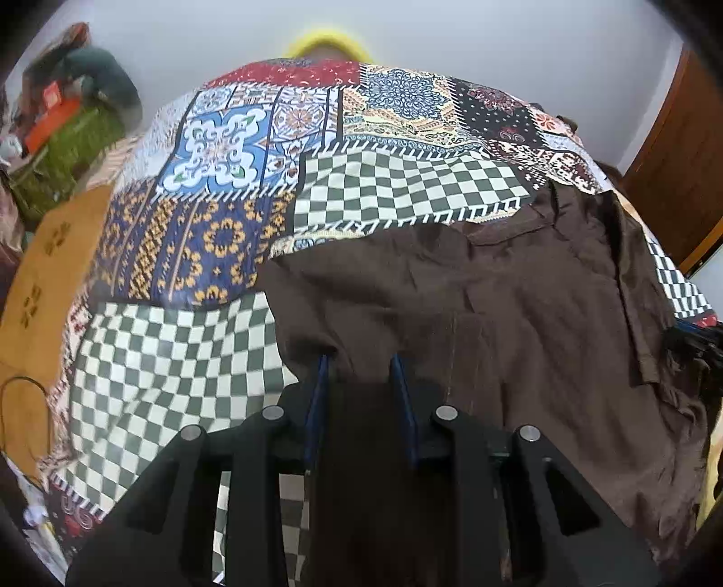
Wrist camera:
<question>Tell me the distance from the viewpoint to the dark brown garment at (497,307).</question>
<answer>Maybe 0.123 m.</answer>
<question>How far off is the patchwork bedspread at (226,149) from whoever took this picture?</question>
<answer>Around 0.263 m.</answer>
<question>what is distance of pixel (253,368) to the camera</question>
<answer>About 0.155 m from the camera.</answer>
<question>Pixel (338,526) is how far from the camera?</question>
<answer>Roughly 0.079 m.</answer>
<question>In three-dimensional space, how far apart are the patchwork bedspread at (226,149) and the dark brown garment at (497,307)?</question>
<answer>0.313 m or so.</answer>
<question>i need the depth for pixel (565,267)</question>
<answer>Depth: 0.136 m.</answer>
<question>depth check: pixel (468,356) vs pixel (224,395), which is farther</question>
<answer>The farther one is pixel (224,395).</answer>
